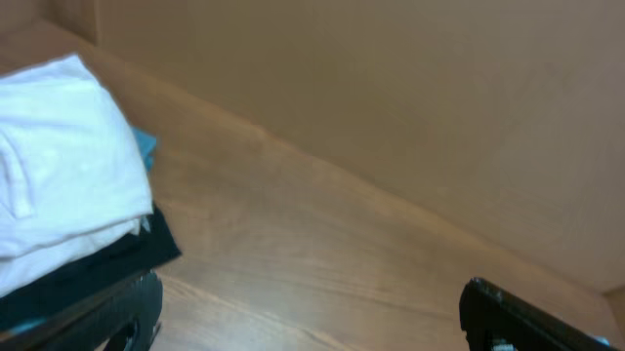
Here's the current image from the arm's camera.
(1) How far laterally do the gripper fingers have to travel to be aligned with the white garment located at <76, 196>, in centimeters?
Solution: 27.6cm left
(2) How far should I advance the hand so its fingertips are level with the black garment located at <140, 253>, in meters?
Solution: 0.283m
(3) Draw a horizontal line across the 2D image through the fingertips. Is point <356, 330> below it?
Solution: yes
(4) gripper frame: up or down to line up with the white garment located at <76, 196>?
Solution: down
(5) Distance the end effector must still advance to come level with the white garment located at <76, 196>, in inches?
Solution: 9.7in
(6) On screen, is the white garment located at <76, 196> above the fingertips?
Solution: yes
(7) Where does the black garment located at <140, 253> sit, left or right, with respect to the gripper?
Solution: left
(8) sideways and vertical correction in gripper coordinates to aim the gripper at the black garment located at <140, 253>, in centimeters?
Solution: 24.7cm left, then 22.3cm down
